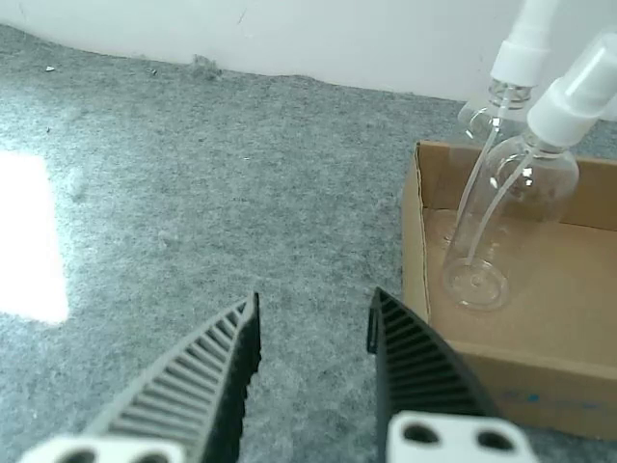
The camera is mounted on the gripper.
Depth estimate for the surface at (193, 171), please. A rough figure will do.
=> 33 centimetres.
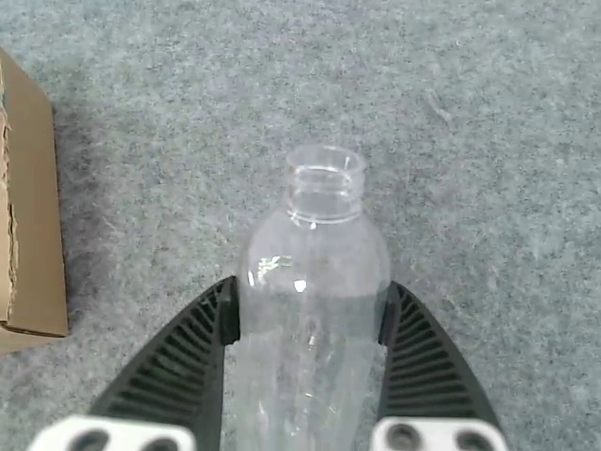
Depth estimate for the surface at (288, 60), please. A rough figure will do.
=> 30 centimetres.
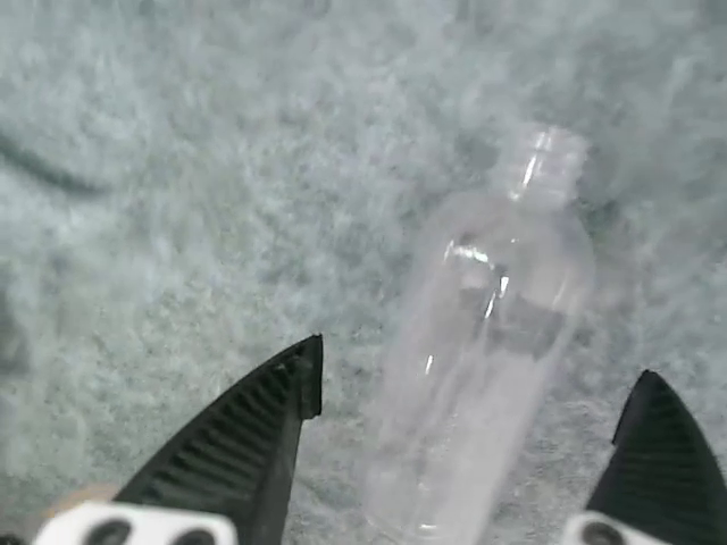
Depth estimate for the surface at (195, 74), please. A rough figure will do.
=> 13 centimetres.
